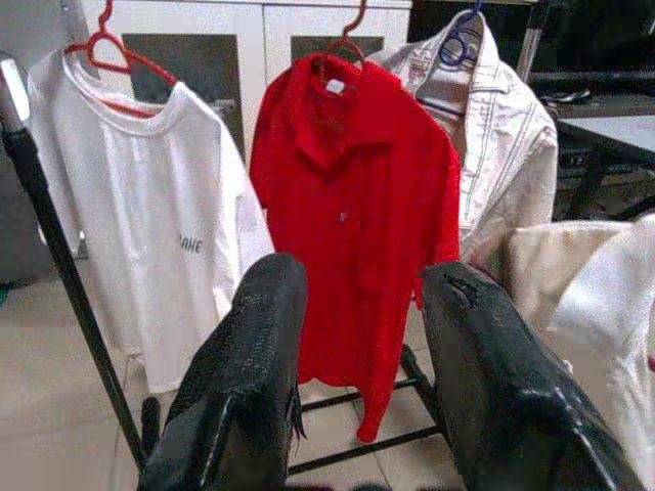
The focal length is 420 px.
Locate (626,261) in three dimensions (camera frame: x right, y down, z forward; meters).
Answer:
(0.195, 0.007, 0.272)

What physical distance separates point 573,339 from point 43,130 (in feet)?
2.160

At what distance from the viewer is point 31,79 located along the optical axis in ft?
1.737

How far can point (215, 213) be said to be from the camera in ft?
1.549

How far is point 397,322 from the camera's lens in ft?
1.989

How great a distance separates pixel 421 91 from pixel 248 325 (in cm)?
63.8

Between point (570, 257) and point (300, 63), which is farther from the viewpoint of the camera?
point (300, 63)

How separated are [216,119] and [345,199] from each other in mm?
225

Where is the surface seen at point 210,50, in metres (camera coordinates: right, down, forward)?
(-0.274, -0.452, 0.924)

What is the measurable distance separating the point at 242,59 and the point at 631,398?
0.955 meters

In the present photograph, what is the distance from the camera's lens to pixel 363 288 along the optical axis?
2.015ft

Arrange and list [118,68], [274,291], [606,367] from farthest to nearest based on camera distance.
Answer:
[118,68], [606,367], [274,291]

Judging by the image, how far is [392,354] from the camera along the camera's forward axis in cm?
63.7

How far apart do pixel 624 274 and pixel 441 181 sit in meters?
0.239

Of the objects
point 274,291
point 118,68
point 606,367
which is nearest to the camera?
point 274,291

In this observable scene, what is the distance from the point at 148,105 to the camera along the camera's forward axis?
48.3cm

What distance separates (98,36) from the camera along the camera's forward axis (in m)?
0.459

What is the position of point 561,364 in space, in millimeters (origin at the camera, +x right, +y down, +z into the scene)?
(35, 17, 62)

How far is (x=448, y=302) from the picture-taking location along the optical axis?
8.0cm

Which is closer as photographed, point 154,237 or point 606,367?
point 606,367

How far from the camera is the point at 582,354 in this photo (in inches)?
12.38

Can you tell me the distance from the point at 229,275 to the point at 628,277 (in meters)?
0.391

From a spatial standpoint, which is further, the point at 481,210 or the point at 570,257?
the point at 481,210
